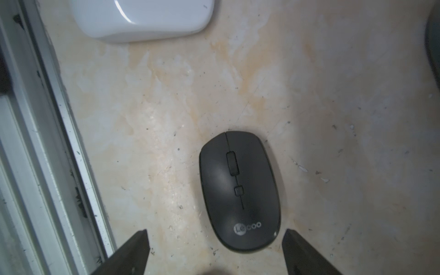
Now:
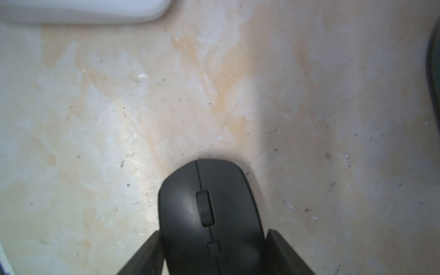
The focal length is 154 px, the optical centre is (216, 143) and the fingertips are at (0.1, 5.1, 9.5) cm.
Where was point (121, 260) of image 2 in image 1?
[172, 205]
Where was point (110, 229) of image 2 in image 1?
[166, 181]
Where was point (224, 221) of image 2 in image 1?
[246, 173]
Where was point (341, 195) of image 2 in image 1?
[348, 160]
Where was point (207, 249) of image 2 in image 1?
[234, 191]
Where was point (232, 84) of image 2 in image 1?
[254, 72]
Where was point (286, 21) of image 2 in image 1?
[295, 22]
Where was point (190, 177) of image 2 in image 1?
[221, 143]
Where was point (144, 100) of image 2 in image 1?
[191, 88]
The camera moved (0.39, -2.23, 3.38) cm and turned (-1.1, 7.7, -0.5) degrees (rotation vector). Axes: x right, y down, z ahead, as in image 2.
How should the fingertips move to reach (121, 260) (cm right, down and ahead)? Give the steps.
In image 1: (172, 205)
Lens distortion: small
With the camera's turn undone = (172, 205) rotated by (1.1, -7.7, 0.5) degrees = (148, 204)
Disparity in y = 204 - 260 = -56 px
Pixels from centre = 204 - 143 = 61 px
Depth = (focal length * move down - pixels from centre * move ahead) / disparity = (154 * (-2.23) - 61 * 3.38) / (-56) = (-343.42 - 206.18) / (-56) = -549.6 / (-56) = 9.8 cm
Right of the camera: about -6.1 cm
Down from the camera: about 7.0 cm
From the fingertips = (right, down, depth) - fingertips = (-6.1, 7.0, 9.8) - (0.1, 5.1, 9.5) = (-6.2, 1.9, 0.3) cm
Between the fingers? no
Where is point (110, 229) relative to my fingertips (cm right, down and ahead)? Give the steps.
In image 1: (166, 181)
Lens distortion: small
With the camera's turn undone = (166, 181) rotated by (1.1, -7.7, 0.5) degrees = (142, 179)
Disparity in y = 179 - 229 = -50 px
Pixels from centre = 179 - 143 = 36 px
Depth = (focal length * move down - pixels from centre * move ahead) / disparity = (154 * (-2.23) - 36 * 3.38) / (-50) = (-343.42 - 121.68) / (-50) = -465.1 / (-50) = 9.3 cm
Right of the camera: about -6.4 cm
Down from the camera: about 4.8 cm
From the fingertips = (right, down, depth) - fingertips = (-6.4, 4.8, 9.3) - (0.1, 5.1, 9.5) = (-6.5, -0.3, -0.2) cm
Between the fingers? no
